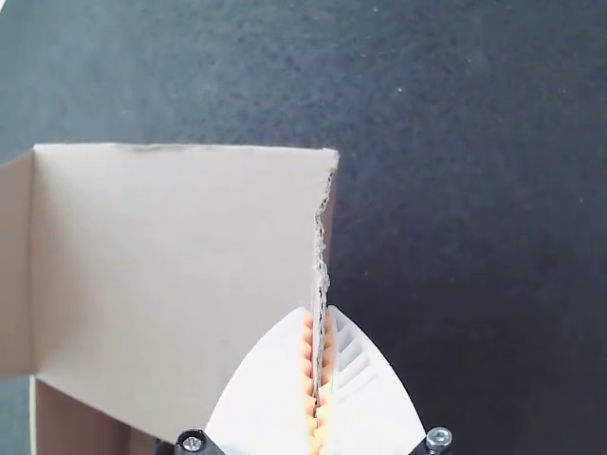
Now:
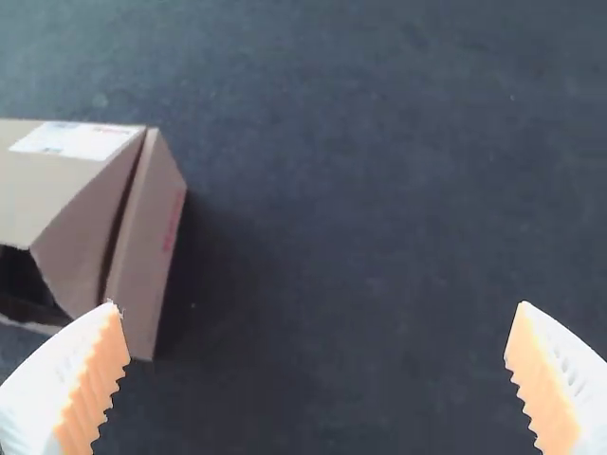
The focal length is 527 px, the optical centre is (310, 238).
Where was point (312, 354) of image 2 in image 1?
out of view
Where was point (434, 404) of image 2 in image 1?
out of view
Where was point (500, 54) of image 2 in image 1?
out of view
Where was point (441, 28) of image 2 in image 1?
out of view
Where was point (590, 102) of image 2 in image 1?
out of view
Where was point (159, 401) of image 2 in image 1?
out of view
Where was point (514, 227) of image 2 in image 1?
out of view
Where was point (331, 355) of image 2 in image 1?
out of view
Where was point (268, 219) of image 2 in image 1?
out of view
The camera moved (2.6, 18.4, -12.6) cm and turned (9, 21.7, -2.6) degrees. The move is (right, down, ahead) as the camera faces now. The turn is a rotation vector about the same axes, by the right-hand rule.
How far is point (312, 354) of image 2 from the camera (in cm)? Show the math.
Match in image 1: out of view, so can't triangulate
Estimated depth ≈ 32.6 cm
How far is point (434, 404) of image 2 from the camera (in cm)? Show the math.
Match in image 1: out of view, so can't triangulate
Estimated depth ≈ 31.6 cm
